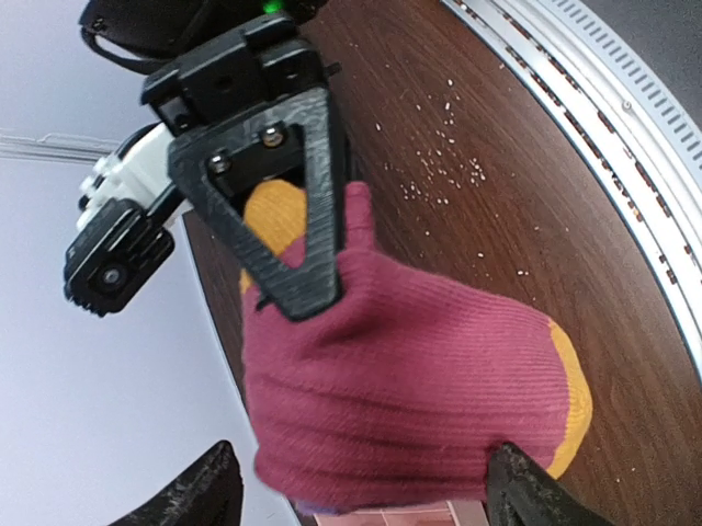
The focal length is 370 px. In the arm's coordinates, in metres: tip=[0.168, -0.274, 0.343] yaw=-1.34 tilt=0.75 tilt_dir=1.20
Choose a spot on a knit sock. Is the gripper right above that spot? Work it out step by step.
Knit sock: at (386, 397)
Going straight down, the gripper lands at: (364, 465)
Offset right in the image: about 0.006 m
Offset up in the image: about 0.022 m
Image right, in the arm's axes = (cos(yaw), sin(yaw)) = (cos(-1.34), sin(-1.34)) = (0.229, -0.973)
Image up, in the arm's axes = (-sin(yaw), cos(yaw)) = (0.973, 0.229)
Move = offset right * image right + offset up * image up = 0.006 * (0.229, -0.973) + 0.022 * (0.973, 0.229) = (0.023, -0.001) m
Goal = tip + move = (0.168, -0.274) + (0.023, -0.001) = (0.191, -0.275) m
Length of the move = sqrt(0.023^2 + (-0.001)^2) = 0.023 m
Lined up (within 0.02 m)? 0.023 >= 0.02, so no
